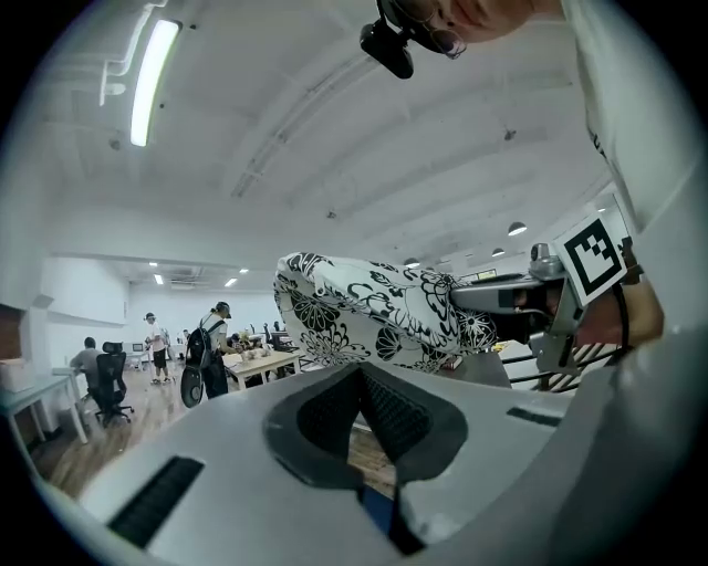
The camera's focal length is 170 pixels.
does the point at [288, 176] sit closer to the lens than the point at [493, 217] does
True or false?
True
Estimate the true distance between the point at [249, 230] and the point at [288, 176].
~1.19 metres
Please report the distance between the lens and the point at [407, 164].
~2.78 metres
Need the farther of the point at [267, 150] and the point at [249, 230] from the camera.
The point at [249, 230]
For this photo, is the point at [493, 175] or the point at [454, 332] closer to the camera?
The point at [454, 332]
